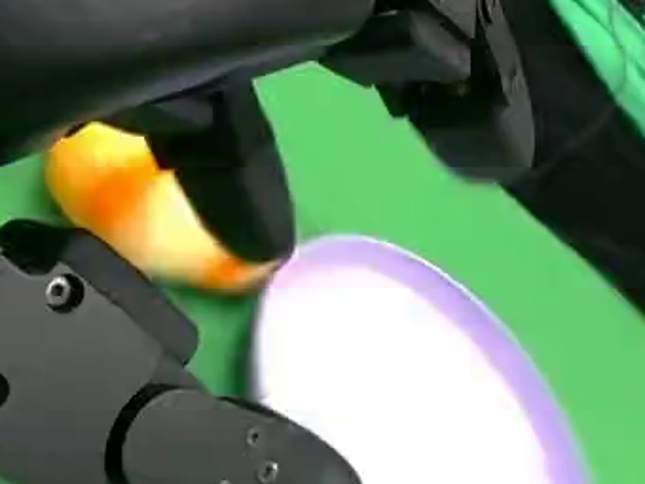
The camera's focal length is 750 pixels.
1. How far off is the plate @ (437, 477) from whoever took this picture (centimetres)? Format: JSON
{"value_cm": 32.3}
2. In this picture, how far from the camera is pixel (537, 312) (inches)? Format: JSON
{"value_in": 19.4}
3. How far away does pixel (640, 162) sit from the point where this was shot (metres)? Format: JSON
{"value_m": 0.842}
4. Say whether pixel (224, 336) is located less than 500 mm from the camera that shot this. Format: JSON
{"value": true}
